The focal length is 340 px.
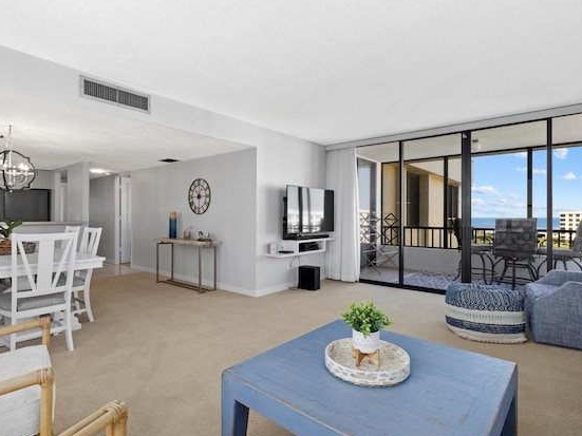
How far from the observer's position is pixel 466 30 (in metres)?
2.41

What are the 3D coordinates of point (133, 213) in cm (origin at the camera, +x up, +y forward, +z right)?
(9, 724, -335)

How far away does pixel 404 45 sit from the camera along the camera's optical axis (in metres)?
2.63

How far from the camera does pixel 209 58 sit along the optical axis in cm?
282

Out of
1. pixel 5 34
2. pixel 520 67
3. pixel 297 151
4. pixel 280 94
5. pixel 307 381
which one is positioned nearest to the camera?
pixel 307 381

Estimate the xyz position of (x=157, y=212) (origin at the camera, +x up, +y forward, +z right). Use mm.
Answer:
(108, 6712, -2626)

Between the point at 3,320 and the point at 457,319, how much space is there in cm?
446

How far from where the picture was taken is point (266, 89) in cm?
349

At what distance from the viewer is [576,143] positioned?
4.41 m

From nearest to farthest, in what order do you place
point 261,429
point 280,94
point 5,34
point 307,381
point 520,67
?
point 307,381 → point 261,429 → point 5,34 → point 520,67 → point 280,94

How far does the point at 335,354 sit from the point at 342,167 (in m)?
4.66

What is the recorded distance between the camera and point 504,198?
4.77 meters

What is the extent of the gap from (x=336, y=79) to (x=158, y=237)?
4.84 metres

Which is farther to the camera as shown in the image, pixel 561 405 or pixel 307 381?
pixel 561 405

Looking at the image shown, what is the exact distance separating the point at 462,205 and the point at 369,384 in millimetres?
4210

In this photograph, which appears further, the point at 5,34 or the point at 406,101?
the point at 406,101

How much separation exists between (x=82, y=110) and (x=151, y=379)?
252 cm

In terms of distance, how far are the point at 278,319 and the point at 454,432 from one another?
279 centimetres

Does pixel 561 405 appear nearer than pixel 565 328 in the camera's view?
Yes

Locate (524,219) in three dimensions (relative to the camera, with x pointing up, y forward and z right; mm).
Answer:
(-11, 4616, 3090)

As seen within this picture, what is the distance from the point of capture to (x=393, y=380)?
5.04 ft

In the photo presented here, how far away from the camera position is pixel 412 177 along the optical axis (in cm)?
595

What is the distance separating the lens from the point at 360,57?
2812mm
